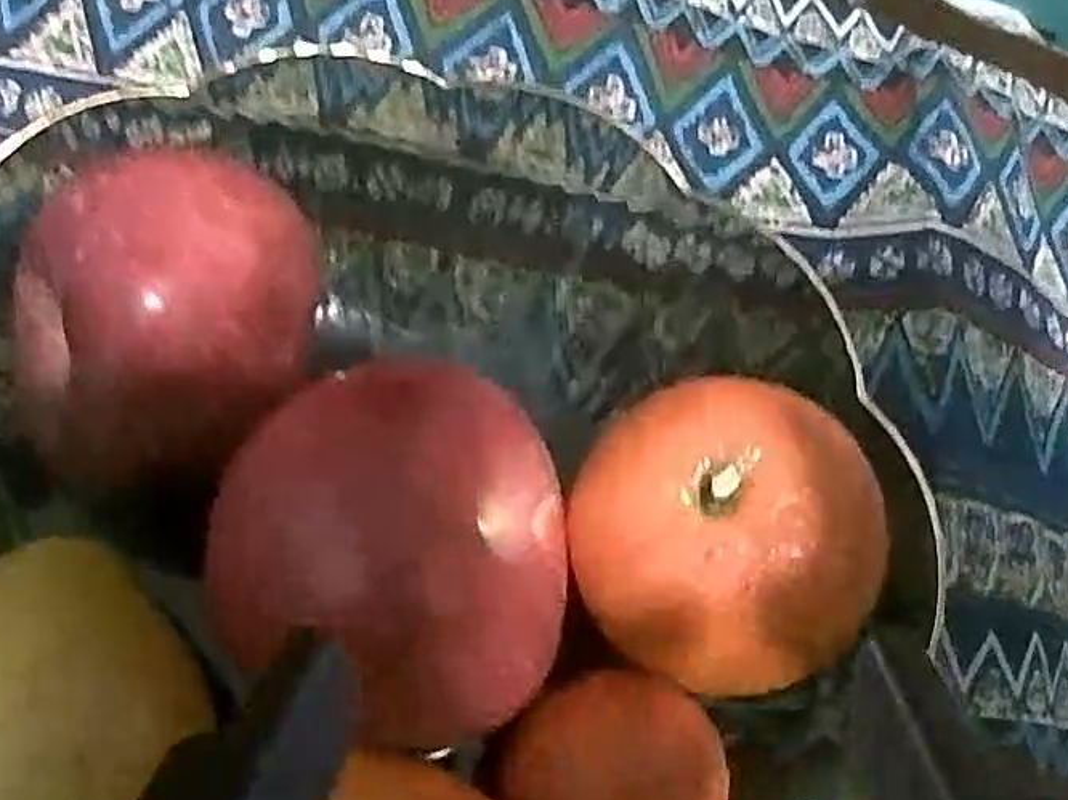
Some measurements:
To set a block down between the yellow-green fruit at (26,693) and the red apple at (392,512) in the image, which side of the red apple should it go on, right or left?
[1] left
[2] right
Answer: [1] left
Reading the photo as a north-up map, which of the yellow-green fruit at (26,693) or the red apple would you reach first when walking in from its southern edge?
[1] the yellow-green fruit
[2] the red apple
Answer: [1] the yellow-green fruit
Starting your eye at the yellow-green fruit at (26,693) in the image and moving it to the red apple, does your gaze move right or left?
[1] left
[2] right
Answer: [2] right
